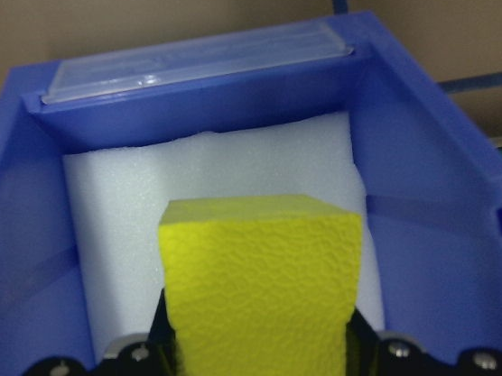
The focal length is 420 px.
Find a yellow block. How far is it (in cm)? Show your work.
Location: (262, 270)
Edges: (165, 285), (356, 285)
Span in pixels = 356 − 165 = 191 px
Physical span ≈ 5.7 cm
Distance from the camera = focal length × physical span / span in pixels = 420 × 5.7 / 191 = 12.5 cm
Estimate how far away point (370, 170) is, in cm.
23.4
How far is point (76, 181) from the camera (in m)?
0.242
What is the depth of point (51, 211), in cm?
21.7
